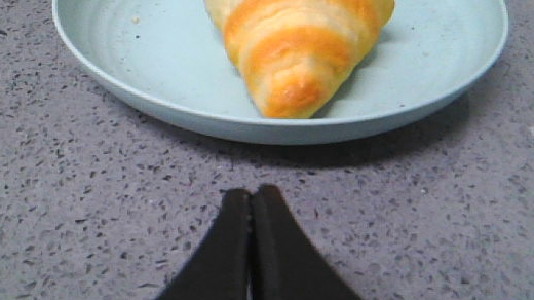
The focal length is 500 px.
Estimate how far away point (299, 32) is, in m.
0.197
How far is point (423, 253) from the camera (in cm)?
15.8
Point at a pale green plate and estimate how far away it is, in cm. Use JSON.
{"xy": [123, 6], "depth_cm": 26.3}
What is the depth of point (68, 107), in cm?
20.9
